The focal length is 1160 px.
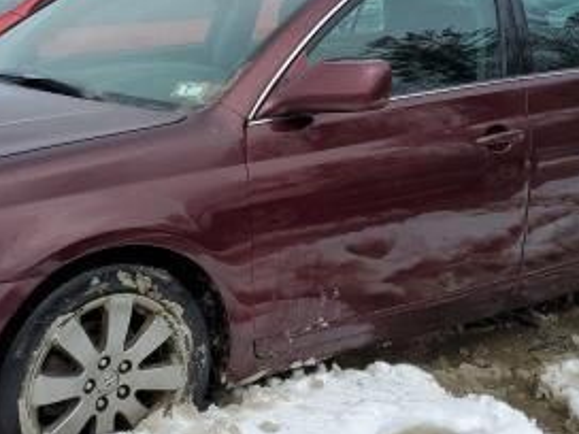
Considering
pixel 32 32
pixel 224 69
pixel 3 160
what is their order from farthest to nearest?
pixel 32 32 > pixel 224 69 > pixel 3 160

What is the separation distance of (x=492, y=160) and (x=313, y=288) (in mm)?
890

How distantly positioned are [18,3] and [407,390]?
5762 millimetres

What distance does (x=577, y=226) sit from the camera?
450 cm

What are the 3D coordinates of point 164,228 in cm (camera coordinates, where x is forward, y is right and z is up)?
(322, -35, -3)

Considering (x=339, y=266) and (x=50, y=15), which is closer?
(x=339, y=266)

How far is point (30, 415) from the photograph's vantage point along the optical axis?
121 inches

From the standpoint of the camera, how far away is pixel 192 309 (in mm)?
3358

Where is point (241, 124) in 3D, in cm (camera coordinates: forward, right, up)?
(347, -14, 28)

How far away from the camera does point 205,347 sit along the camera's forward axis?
3414 millimetres

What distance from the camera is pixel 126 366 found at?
3.26 metres

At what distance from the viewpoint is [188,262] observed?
335 centimetres

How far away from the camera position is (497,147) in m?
4.12

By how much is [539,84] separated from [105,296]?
196 centimetres

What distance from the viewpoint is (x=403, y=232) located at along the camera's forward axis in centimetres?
385

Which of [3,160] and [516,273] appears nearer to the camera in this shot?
[3,160]

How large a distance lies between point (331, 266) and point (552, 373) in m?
1.07

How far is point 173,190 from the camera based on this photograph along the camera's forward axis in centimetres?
326

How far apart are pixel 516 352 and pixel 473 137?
1005 mm

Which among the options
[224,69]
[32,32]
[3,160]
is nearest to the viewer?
[3,160]

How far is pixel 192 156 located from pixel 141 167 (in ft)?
0.57

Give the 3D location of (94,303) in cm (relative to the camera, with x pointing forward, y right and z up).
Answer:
(313, -53, -23)

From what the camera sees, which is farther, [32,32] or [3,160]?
[32,32]
